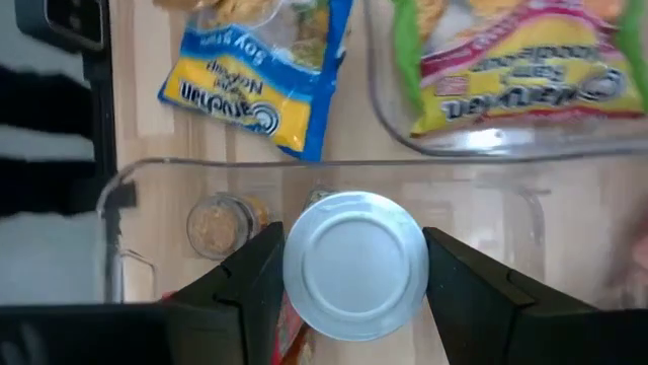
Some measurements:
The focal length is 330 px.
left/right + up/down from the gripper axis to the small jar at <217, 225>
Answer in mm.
The gripper should go 74 mm to the left and 36 mm down.
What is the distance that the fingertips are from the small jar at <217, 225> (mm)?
About 113 mm straight-line.
